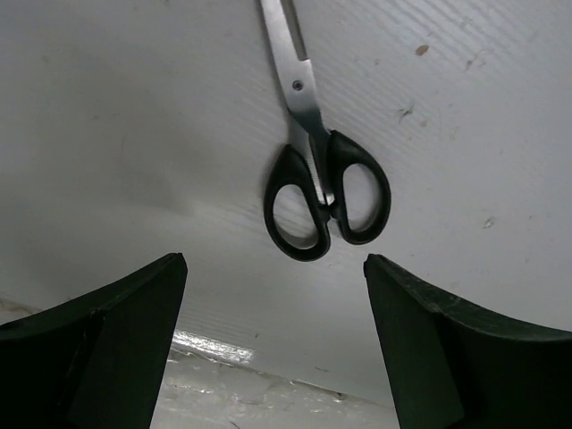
Do you have the black-handled silver scissors in sight? Yes.
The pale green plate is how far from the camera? No pale green plate in view.
